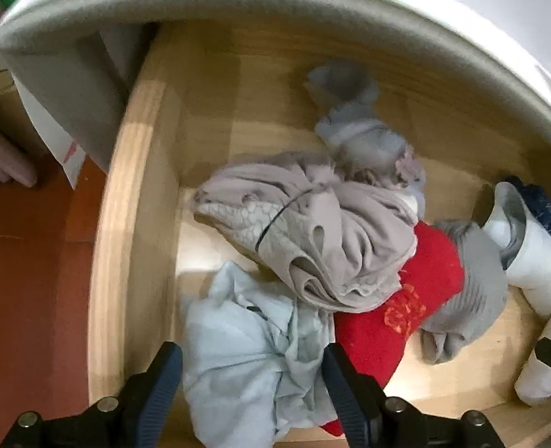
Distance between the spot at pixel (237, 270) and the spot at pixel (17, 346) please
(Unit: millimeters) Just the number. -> 570
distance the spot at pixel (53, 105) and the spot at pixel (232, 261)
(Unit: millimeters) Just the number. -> 117
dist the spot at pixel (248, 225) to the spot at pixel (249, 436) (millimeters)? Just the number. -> 95
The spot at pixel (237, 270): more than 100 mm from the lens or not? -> yes
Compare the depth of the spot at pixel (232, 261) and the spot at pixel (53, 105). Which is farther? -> spot at pixel (232, 261)
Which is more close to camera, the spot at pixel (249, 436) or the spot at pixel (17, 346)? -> spot at pixel (249, 436)
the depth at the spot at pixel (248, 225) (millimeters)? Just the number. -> 126
